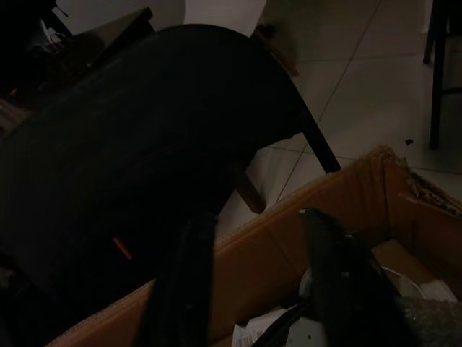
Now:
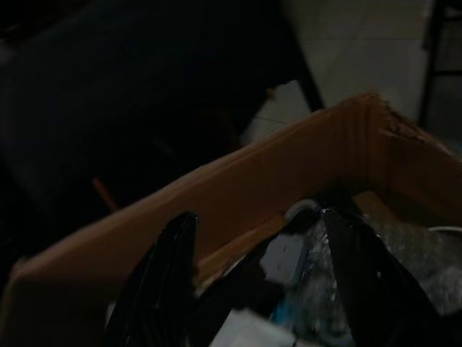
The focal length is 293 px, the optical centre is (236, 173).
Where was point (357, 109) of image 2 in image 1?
[371, 167]
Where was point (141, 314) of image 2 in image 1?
on the gripper
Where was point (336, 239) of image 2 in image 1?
on the gripper
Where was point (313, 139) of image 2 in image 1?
[327, 203]
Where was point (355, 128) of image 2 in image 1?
[370, 185]
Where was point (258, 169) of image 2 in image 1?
[270, 239]
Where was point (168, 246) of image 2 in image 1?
on the gripper
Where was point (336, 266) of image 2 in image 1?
on the gripper
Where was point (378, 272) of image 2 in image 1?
on the gripper
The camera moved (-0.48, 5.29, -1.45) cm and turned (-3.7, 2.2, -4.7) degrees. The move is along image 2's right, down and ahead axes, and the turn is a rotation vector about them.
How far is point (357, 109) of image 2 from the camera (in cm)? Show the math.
Same point in image 1: (371, 167)
Lens distortion: small
With the camera's turn undone = (371, 167) rotated by (3.7, -2.2, 4.7) degrees = (359, 159)
Shift in y = 159 - 109 = 50 px
Pixels from centre = 159 - 173 = -14 px
Depth = (focal length * move down - pixels from centre * move ahead) / shift = (293 * 5.29 - (-14) * (-1.45)) / 50 = (1549.97 - 20.3) / 50 = 1529.67 / 50 = 30.6 cm
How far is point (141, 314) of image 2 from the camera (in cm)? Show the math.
Same point in image 1: it moves with the camera, so can't triangulate
Depth by eye ~ 6.5 cm
